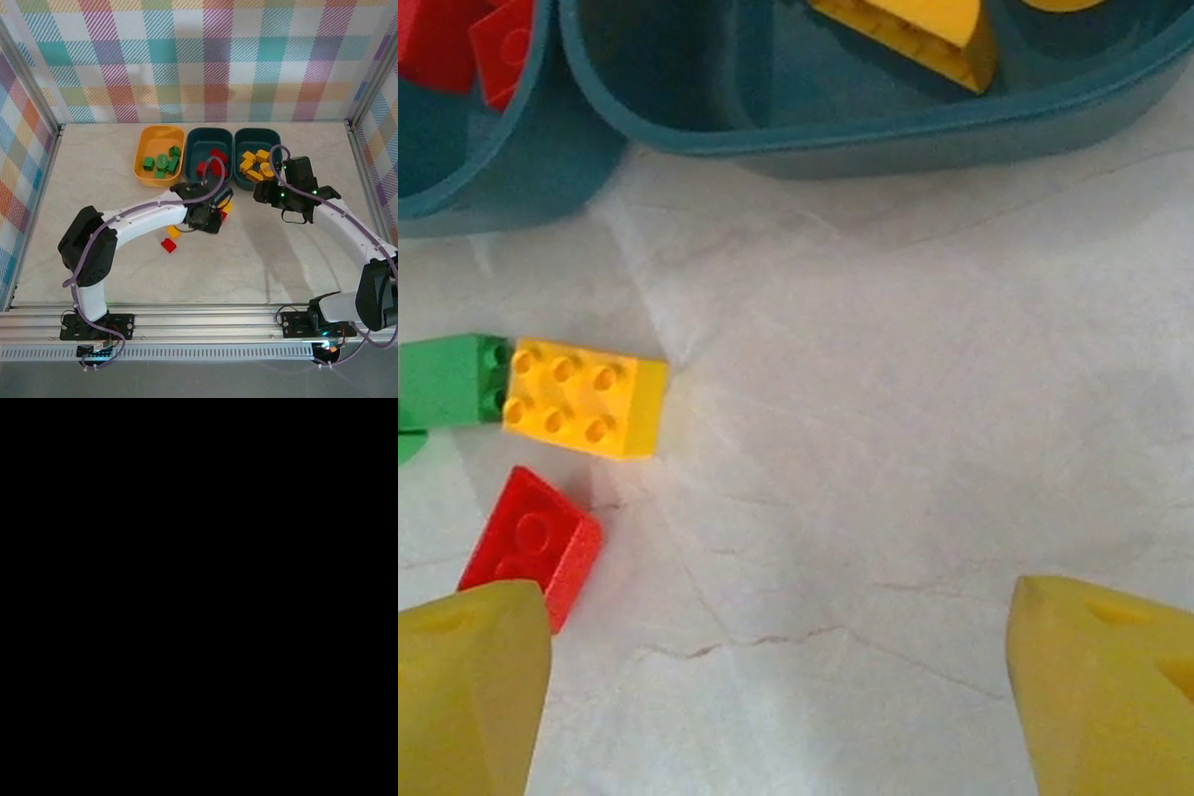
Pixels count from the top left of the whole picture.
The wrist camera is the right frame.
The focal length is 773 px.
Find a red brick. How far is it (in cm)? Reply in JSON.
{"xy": [532, 542], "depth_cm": 24.1}
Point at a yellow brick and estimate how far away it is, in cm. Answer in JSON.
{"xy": [587, 398], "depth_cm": 23.9}
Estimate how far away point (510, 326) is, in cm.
28.0
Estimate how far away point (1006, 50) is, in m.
0.216
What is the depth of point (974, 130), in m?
0.157
